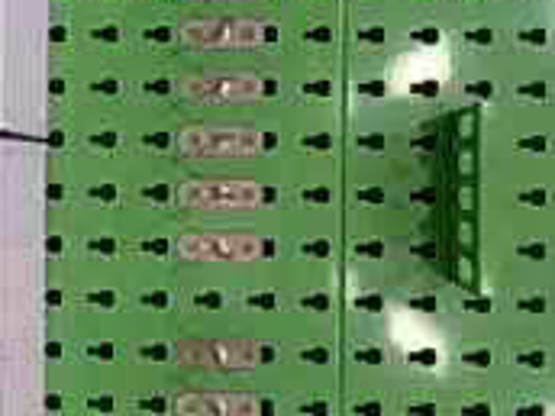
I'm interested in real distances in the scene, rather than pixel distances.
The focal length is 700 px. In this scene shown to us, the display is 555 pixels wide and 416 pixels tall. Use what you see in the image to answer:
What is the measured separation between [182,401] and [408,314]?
0.735ft

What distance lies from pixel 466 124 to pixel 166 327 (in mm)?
328

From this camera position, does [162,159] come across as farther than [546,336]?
No

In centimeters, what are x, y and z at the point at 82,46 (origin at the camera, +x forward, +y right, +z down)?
(63.1, -18.4, -15.2)

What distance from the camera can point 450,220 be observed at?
65.8 cm

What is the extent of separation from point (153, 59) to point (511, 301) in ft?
1.309

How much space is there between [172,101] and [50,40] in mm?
133

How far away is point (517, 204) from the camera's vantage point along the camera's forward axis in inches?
26.83

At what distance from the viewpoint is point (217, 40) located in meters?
0.643

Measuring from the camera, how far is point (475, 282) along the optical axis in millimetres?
607

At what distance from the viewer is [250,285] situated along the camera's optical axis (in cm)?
65.9

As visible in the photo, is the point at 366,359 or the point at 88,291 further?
the point at 366,359

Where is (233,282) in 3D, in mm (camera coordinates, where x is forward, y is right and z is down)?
(657, -43, 69)

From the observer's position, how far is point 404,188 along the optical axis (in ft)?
2.199

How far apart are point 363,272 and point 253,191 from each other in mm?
126

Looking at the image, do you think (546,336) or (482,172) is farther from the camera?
(546,336)

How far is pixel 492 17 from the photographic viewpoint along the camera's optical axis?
67.1 centimetres

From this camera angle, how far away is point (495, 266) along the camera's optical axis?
604mm

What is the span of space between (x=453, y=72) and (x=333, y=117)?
4.63 inches

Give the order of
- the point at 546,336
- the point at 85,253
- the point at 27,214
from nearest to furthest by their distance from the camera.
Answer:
the point at 27,214, the point at 85,253, the point at 546,336

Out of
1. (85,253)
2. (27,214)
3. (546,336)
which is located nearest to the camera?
(27,214)

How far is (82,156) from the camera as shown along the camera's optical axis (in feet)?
2.087

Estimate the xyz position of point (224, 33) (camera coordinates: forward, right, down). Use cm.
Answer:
(64.4, -5.1, -16.3)
